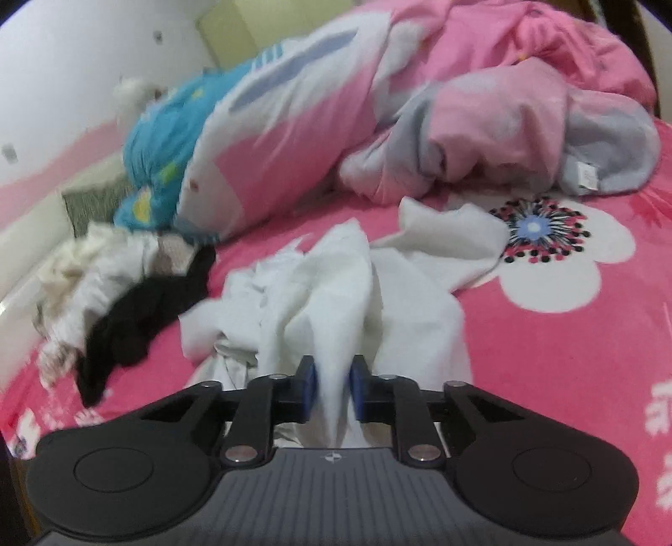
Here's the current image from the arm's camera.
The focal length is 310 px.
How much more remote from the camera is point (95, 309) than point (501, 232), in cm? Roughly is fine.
18 cm.

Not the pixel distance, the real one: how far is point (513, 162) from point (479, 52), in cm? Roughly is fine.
32 cm.

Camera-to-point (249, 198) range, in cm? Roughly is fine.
49 cm.

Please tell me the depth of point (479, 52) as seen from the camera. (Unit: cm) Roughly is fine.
40 cm.

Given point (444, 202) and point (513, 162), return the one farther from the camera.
Point (444, 202).

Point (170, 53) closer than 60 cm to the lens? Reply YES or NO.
NO.

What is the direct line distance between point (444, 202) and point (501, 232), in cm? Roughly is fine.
12 cm.

